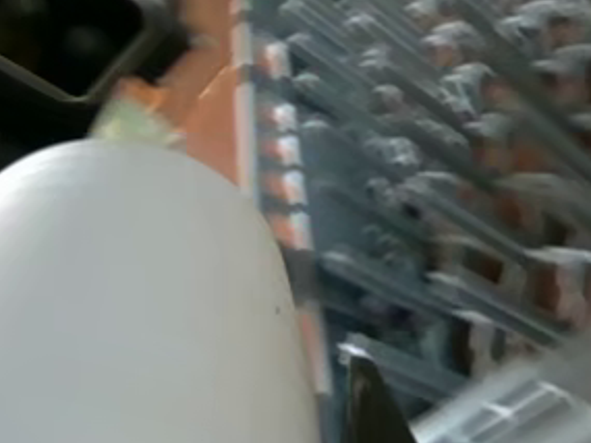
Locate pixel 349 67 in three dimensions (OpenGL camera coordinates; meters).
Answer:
(0.039, 0.113, -0.483)

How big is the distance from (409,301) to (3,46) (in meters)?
0.23

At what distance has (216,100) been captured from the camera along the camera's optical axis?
2.722ft

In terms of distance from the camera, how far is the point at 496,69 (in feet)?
1.27

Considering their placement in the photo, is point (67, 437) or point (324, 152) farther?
point (324, 152)

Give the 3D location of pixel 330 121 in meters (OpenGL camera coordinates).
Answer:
(0.025, 0.070, -0.465)

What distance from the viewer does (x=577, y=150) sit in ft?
1.07

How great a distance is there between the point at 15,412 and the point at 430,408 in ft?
0.89

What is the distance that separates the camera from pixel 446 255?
0.37m

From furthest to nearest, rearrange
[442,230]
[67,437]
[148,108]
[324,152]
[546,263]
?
[148,108] > [324,152] > [442,230] > [546,263] > [67,437]

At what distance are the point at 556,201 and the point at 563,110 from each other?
50 mm

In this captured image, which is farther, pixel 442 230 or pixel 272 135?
pixel 272 135

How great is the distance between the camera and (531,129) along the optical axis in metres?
0.35

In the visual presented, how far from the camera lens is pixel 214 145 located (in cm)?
76.8

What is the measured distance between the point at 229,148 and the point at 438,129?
14.51 inches

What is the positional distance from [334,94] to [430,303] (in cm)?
18.9

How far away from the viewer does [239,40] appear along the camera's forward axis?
545 mm

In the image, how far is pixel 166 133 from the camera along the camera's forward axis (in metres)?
0.93

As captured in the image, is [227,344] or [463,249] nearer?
[227,344]

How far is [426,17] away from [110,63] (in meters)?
0.35

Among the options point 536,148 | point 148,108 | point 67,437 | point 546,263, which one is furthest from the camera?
point 148,108

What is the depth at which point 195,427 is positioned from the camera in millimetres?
71

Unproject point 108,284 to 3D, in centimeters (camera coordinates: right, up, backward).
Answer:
(-2.2, -0.7, -8.2)
